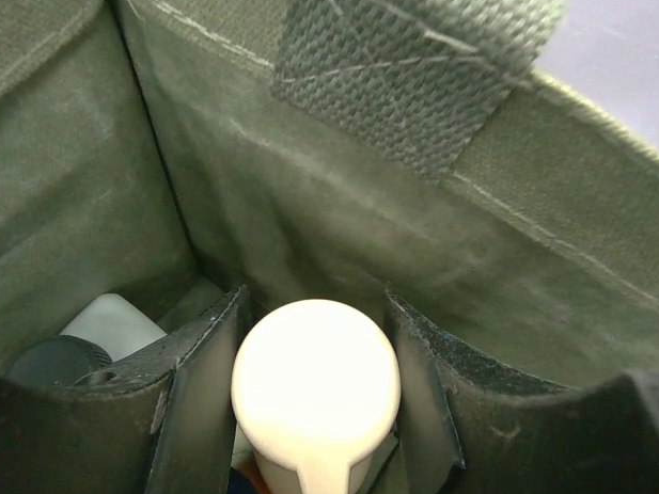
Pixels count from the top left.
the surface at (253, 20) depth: 8.3 cm
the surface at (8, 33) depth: 8.3 cm
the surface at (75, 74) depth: 10.2 cm
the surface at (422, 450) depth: 9.4 cm
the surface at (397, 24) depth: 6.8 cm
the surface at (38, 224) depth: 11.9 cm
